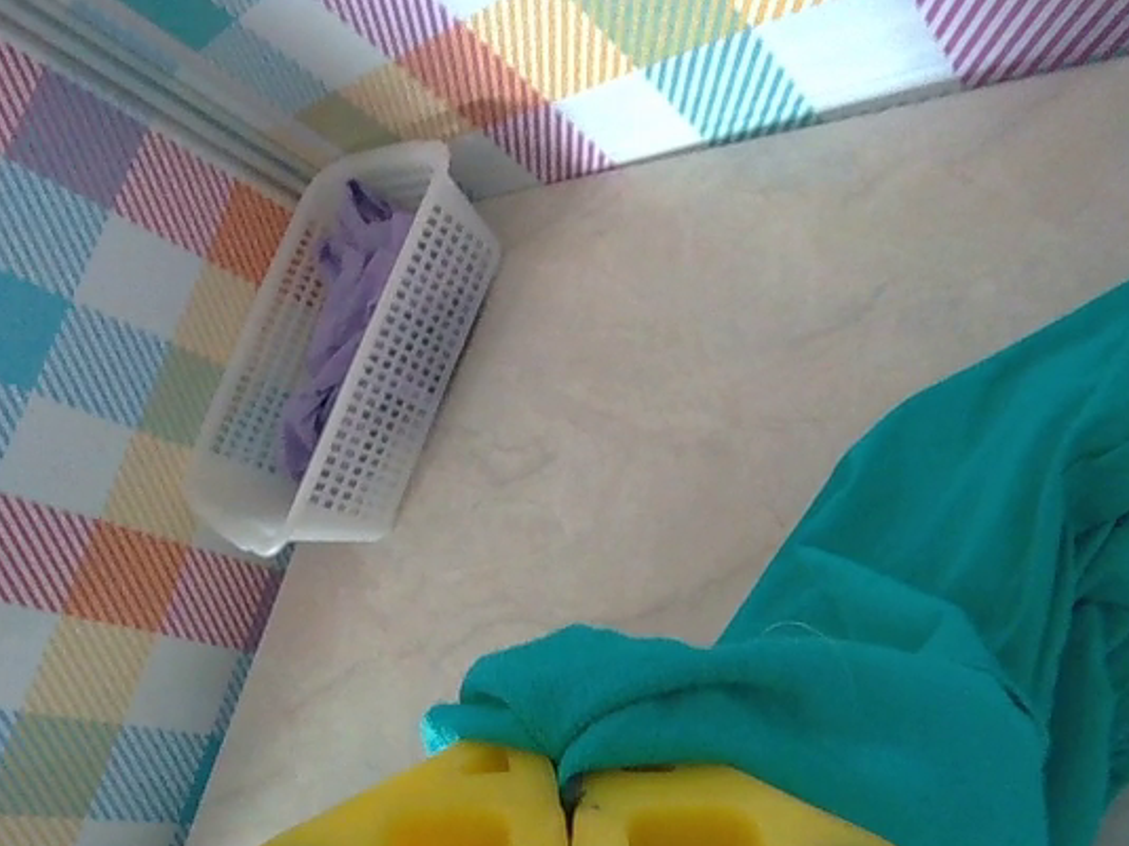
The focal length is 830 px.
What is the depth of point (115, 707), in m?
0.758
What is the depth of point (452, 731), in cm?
8.2
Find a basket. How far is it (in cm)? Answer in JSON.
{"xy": [239, 492], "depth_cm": 77.8}
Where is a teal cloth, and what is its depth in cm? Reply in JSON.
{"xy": [994, 621], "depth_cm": 29.9}
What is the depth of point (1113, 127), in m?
0.384
